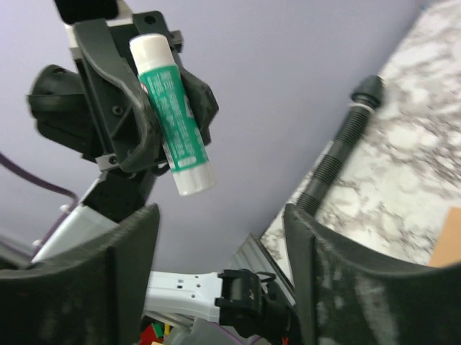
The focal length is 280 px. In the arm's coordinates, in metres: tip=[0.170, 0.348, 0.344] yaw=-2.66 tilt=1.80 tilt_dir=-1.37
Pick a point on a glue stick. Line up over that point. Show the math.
Glue stick: pixel (159, 75)
Where the gripper would land: (221, 211)
Offset right in the image ≈ 0.035 m, after correcting for the viewing angle (in raw pixels, the point is left of the landing spot)
Offset up in the image ≈ 0.007 m
Image right, in the arm's axes = (cos(yaw), sin(yaw)) = (cos(-2.66), sin(-2.66)) = (-0.886, -0.463)
Image up, in the arm's axes = (-sin(yaw), cos(yaw)) = (0.463, -0.886)
Move = offset right * image right + offset up * image up = 0.035 * (-0.886, -0.463) + 0.007 * (0.463, -0.886) = (-0.028, -0.022) m
Target = tip + move = (0.170, 0.348) + (-0.028, -0.022) = (0.142, 0.326) m
Distance to move = sqrt((-0.028)^2 + (-0.022)^2) = 0.036 m
Lined up to begin with (within 0.02 m)? 0.036 >= 0.02, so no
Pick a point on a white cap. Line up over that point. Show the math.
White cap: pixel (151, 52)
Where the gripper would land: (221, 211)
Offset right in the image ≈ 0.041 m, after correcting for the viewing angle (in raw pixels, the point is left of the landing spot)
Offset up in the image ≈ 0.011 m
Image right, in the arm's axes = (cos(yaw), sin(yaw)) = (cos(-2.66), sin(-2.66)) = (-0.886, -0.463)
Image up, in the arm's axes = (-sin(yaw), cos(yaw)) = (0.463, -0.886)
Move = offset right * image right + offset up * image up = 0.041 * (-0.886, -0.463) + 0.011 * (0.463, -0.886) = (-0.031, -0.029) m
Target = tip + move = (0.170, 0.348) + (-0.031, -0.029) = (0.139, 0.319) m
Distance to move = sqrt((-0.031)^2 + (-0.029)^2) = 0.042 m
Lined up to begin with (within 0.02 m)? 0.042 >= 0.02, so no
